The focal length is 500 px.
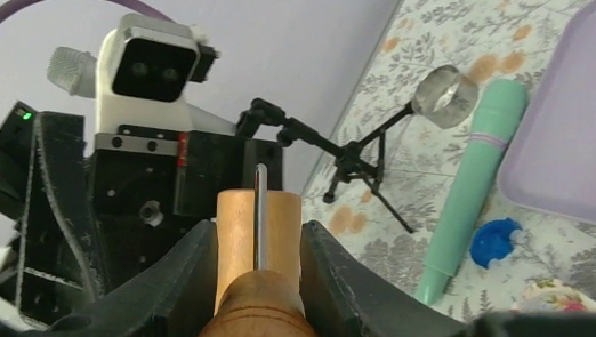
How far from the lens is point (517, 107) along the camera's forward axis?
496mm

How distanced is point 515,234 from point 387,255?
15.9 cm

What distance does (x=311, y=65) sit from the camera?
0.88 m

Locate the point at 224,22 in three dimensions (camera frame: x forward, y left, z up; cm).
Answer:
(80.4, 12.2, 24.0)

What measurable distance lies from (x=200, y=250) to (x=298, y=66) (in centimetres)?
78.4

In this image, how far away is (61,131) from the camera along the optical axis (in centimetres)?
22.8

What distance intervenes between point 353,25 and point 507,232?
55.6cm

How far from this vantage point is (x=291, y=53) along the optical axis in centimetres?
86.4

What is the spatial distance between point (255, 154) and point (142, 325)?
0.22 meters

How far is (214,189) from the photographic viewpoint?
28.8cm

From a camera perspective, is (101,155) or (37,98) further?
(37,98)

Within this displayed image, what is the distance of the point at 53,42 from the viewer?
0.70 metres

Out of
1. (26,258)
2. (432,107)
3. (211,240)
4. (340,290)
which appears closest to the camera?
(340,290)

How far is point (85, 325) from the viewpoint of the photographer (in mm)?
71

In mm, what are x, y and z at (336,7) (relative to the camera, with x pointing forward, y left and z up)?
(886, -66, 286)

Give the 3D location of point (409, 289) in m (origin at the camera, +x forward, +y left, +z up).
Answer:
(0.534, -0.117, -0.129)

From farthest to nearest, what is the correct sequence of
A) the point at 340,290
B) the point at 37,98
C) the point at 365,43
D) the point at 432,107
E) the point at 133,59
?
the point at 365,43 > the point at 37,98 > the point at 432,107 > the point at 133,59 > the point at 340,290

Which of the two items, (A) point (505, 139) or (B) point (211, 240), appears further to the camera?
(A) point (505, 139)

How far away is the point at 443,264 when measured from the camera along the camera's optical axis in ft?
1.58

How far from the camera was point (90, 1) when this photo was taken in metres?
0.71

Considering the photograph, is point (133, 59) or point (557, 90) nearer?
point (133, 59)

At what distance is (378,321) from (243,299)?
0.03 metres

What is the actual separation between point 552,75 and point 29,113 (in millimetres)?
468
